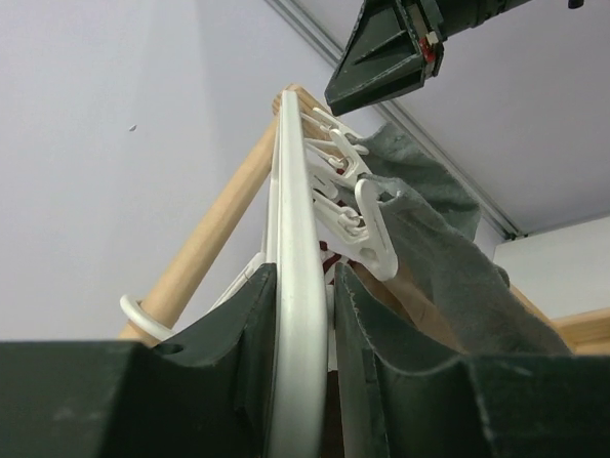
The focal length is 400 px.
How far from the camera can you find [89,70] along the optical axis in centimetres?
53.0

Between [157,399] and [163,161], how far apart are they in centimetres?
54.4

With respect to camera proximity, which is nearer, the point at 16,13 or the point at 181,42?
the point at 16,13

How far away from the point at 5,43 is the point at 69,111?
108 mm

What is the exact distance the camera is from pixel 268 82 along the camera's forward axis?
681 millimetres

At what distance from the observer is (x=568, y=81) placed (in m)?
0.640

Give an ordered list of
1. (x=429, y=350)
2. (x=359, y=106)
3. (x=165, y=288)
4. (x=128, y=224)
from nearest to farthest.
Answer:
(x=429, y=350), (x=165, y=288), (x=359, y=106), (x=128, y=224)

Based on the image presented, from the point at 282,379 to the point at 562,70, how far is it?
2.404ft

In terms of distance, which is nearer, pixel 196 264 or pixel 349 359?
pixel 349 359

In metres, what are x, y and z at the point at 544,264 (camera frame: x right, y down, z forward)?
(0.459, 0.069, 0.766)

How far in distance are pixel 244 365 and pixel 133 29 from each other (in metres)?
0.646

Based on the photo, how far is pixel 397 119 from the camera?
79.8 centimetres

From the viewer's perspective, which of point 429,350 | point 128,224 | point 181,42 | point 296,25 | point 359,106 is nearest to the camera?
point 429,350

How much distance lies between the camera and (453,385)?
0.118 ft

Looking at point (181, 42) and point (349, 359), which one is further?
point (181, 42)

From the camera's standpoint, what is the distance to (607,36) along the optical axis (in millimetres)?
575

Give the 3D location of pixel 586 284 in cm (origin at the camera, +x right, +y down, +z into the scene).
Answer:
(47.7, 9.4, 67.6)

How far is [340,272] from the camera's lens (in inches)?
5.38

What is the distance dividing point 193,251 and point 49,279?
0.235 meters

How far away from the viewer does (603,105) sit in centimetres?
64.4

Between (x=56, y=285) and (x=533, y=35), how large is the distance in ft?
2.447

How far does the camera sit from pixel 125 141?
0.525 metres

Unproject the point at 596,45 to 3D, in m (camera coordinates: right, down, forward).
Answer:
(0.432, -0.272, 0.588)
